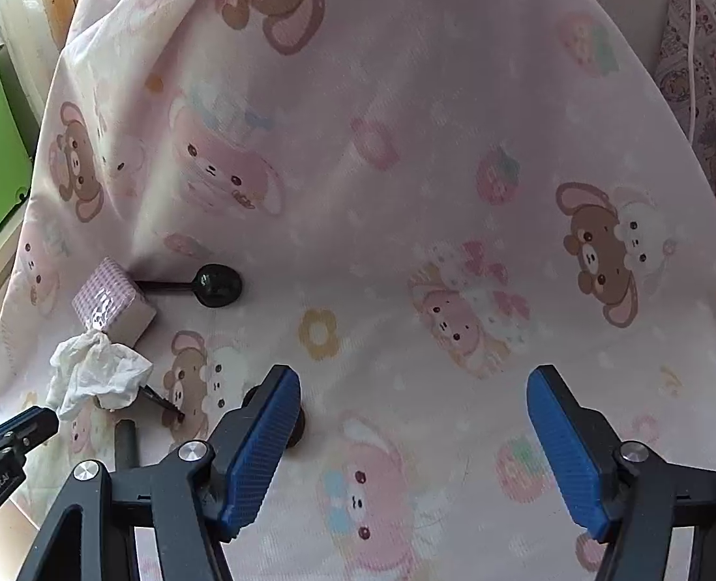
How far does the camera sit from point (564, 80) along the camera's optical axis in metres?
0.149

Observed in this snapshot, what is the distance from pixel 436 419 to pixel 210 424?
0.411 ft

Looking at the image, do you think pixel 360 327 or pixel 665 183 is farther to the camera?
pixel 360 327

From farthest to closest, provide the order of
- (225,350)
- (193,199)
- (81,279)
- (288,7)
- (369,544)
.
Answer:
(81,279) > (225,350) > (193,199) > (369,544) > (288,7)

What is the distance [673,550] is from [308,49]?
0.276m

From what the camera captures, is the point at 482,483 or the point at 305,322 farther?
the point at 305,322

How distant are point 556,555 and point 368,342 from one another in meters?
0.151

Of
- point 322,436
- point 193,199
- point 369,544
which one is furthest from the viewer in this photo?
point 193,199

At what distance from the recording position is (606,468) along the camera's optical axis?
61 millimetres

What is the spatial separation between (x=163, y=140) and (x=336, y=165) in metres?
0.104

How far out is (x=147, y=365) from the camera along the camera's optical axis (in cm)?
21.5

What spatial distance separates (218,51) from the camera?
146mm

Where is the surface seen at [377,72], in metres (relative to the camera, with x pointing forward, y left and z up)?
(0.149, -0.006, 0.090)

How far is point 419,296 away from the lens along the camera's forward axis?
236 mm

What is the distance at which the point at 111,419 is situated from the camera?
0.222m

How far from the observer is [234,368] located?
233 millimetres

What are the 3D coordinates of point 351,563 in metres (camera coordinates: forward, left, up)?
(0.150, 0.007, -0.122)

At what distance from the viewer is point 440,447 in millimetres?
179

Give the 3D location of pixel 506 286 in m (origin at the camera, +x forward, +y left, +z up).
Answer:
(0.226, -0.087, 0.002)

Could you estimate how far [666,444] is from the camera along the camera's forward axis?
0.474 feet

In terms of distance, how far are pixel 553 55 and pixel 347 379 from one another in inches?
7.66

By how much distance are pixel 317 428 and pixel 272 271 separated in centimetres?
10.6

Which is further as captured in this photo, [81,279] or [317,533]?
[81,279]
